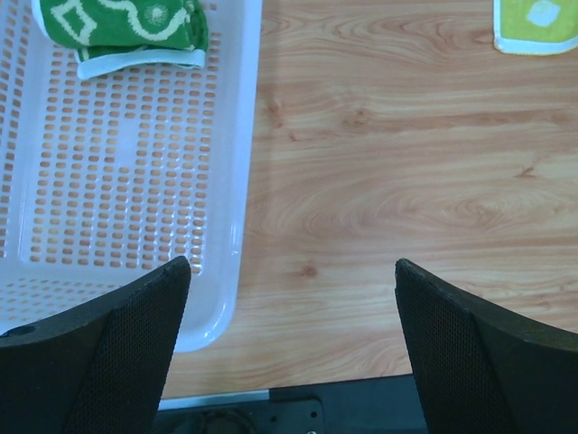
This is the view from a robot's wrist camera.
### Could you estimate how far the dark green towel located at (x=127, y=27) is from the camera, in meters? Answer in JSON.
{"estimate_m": 0.305}

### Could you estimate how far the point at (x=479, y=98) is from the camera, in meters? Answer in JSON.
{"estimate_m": 0.386}

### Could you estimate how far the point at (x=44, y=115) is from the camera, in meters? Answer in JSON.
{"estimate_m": 0.352}

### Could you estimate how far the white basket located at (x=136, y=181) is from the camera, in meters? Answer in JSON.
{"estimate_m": 0.355}

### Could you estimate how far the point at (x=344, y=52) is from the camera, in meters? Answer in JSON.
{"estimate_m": 0.381}

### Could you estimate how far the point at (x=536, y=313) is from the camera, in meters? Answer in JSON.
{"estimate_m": 0.378}

